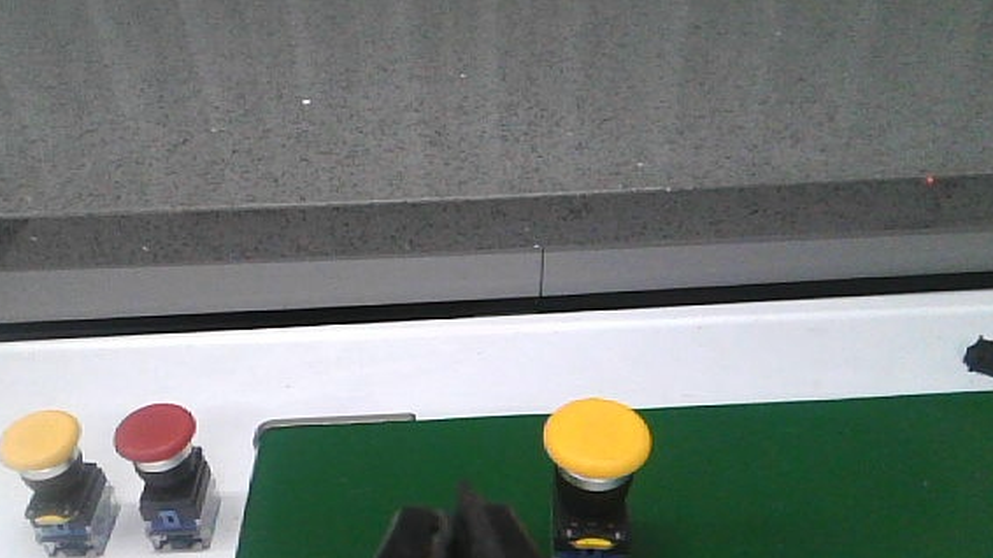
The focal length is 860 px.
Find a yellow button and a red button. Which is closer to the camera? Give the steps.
Yellow button: pixel (595, 437), depth ≈ 31.7 cm
Red button: pixel (155, 430), depth ≈ 41.8 cm
Compare the depths: 31.7 < 41.8
Closer to the camera: yellow button
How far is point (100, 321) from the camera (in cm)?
60.4
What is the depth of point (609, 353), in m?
0.566
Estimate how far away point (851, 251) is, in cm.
58.6
